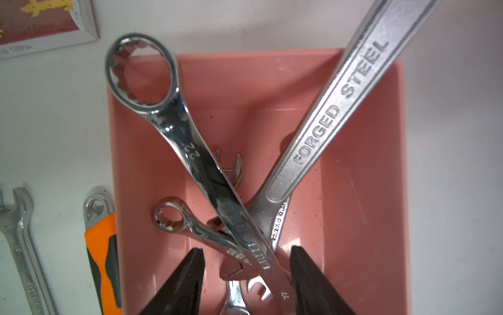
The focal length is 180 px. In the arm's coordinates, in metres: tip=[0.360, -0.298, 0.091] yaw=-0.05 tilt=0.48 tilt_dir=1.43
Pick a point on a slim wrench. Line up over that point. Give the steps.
Slim wrench: pixel (166, 114)
Going straight down, the gripper lands at: (247, 236)
Gap right in the picture ≈ -0.041 m
Gap up in the picture ≈ 0.070 m
Picture right, in the arm's axes = (cos(yaw), sin(yaw)) = (cos(-0.05), sin(-0.05)) = (0.999, -0.050)
Picture up, in the arm's axes = (-sin(yaw), cos(yaw)) = (0.050, 0.999)
Move = gap right · picture right + gap up · picture up = -0.041 · (0.999, -0.050) + 0.070 · (0.050, 0.999) = (-0.037, 0.072) m
Goal = tip + move = (0.360, -0.298) + (-0.037, 0.072) = (0.323, -0.226) m
Length of the move = √((-0.037)² + 0.072²) = 0.081 m
Lined up to begin with (within 0.02 m)? 0.081 ≥ 0.02, so no
